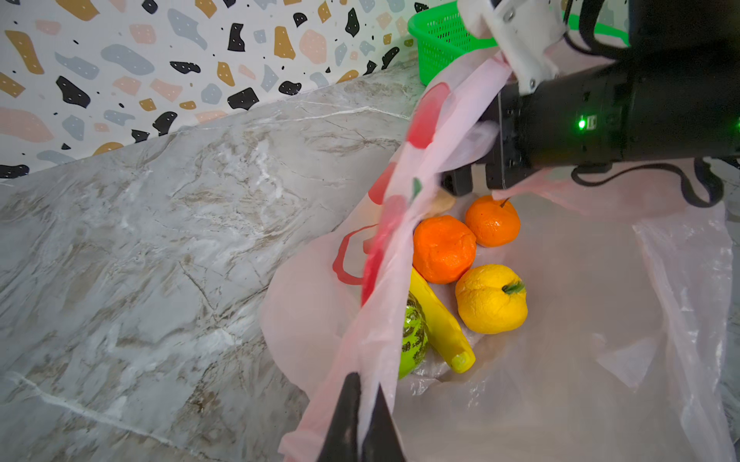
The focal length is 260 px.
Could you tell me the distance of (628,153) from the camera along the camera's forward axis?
0.144m

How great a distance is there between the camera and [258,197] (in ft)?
1.271

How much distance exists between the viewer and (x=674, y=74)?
0.399 feet

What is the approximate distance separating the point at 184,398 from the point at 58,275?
0.811 ft

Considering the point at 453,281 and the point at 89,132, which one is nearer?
the point at 453,281

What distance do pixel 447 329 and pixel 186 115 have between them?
587mm

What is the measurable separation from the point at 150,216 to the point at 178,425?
272 millimetres

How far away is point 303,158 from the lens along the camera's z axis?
17.01 inches

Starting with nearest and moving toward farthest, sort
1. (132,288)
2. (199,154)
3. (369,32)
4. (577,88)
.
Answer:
1. (577,88)
2. (132,288)
3. (199,154)
4. (369,32)

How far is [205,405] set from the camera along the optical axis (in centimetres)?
24.6

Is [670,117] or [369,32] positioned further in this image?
[369,32]

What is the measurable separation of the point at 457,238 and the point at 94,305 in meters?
0.422

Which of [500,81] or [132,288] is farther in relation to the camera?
[132,288]

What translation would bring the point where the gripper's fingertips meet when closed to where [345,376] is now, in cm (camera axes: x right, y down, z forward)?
(-0.6, -0.5, 0.2)

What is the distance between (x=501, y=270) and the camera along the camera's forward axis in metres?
0.246

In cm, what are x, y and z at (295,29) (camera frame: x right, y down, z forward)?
(-13.3, -38.4, 49.7)

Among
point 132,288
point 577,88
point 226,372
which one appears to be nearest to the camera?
point 577,88

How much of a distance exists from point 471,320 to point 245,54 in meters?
0.569

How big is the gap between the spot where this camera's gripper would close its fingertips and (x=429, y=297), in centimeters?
17.7

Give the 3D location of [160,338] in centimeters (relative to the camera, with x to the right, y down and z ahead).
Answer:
(-22.2, 9.6, 28.1)

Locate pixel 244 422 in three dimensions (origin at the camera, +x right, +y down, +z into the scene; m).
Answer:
(-0.111, 0.154, 0.239)

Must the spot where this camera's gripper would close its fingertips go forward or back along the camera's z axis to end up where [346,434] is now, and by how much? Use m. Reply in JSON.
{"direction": "back", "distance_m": 0.028}

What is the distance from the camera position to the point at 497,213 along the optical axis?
28.9 cm

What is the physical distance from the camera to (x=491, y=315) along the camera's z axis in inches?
9.17

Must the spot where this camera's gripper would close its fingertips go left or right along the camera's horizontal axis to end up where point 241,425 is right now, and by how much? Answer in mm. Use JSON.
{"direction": "left", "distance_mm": 113}

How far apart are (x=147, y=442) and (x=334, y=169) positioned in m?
0.364

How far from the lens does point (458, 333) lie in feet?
0.788
